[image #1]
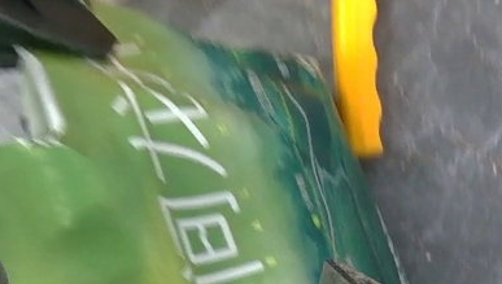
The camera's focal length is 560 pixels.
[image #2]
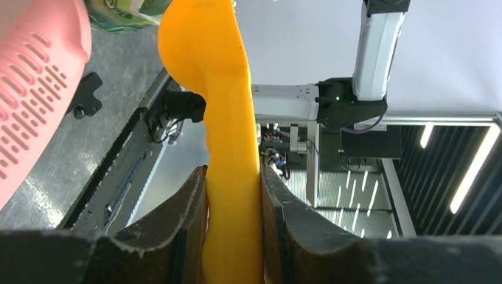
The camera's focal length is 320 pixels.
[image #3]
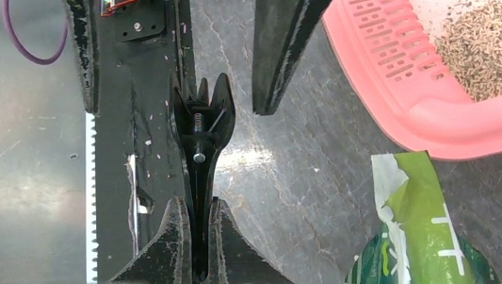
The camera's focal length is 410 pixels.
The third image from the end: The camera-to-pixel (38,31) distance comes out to 19.7 cm.
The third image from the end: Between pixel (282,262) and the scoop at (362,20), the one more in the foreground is pixel (282,262).
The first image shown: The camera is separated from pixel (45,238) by 16.2 cm.
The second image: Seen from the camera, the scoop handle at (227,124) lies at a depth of 13.9 cm.
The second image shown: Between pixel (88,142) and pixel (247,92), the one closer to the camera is pixel (247,92).
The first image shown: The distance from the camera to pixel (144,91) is 21.5 cm.
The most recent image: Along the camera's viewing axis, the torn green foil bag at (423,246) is 23.4 cm out.
